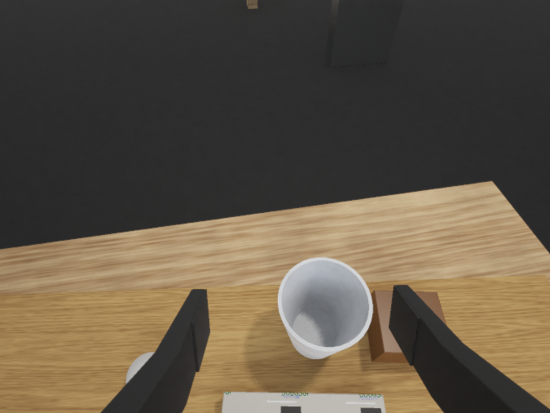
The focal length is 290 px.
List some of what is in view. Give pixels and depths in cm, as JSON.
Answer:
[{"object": "cup", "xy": [324, 307], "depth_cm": 32.6}]

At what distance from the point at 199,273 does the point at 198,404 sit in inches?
5.46

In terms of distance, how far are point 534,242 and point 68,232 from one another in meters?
1.553

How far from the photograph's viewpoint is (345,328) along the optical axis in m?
0.292

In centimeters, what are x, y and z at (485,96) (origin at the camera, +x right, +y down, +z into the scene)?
(133.7, -69.5, 185.2)

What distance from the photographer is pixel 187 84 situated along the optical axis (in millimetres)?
1995

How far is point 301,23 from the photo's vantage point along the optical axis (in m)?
2.536

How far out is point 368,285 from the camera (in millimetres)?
355

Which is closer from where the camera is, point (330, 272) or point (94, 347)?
point (330, 272)

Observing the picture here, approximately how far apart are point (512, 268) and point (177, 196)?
1.307 meters

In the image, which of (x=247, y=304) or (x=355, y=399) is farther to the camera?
(x=247, y=304)

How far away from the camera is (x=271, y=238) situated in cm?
39.8

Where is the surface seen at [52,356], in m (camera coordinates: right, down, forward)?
(-0.236, 0.159, 0.317)

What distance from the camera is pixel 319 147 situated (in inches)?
63.04

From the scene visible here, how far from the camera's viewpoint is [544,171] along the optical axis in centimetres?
146.2

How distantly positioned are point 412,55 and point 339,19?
2.327 ft

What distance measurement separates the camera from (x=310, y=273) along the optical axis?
0.278m

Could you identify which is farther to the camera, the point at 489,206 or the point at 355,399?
the point at 489,206
